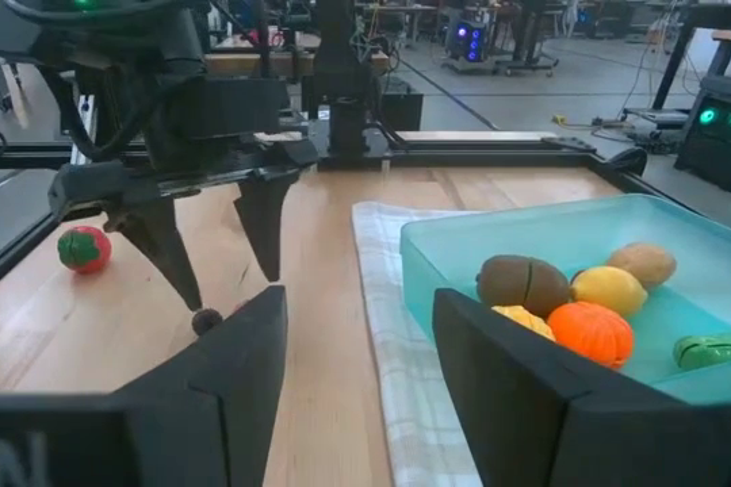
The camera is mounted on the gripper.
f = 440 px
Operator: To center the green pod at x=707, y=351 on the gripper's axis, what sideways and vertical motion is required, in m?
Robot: right 0.236 meters / down 0.107 meters
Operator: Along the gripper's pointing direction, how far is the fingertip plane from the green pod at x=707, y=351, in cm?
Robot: 13.6 centimeters
